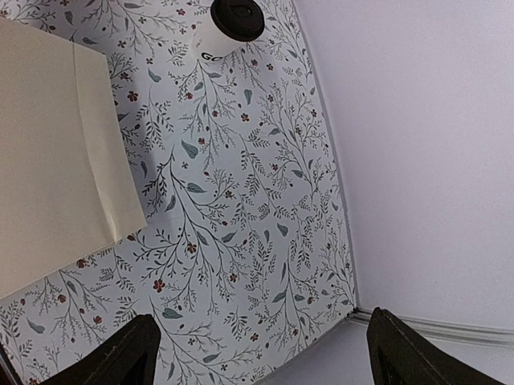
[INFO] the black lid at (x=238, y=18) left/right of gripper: Left
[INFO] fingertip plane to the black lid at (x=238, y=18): 344mm
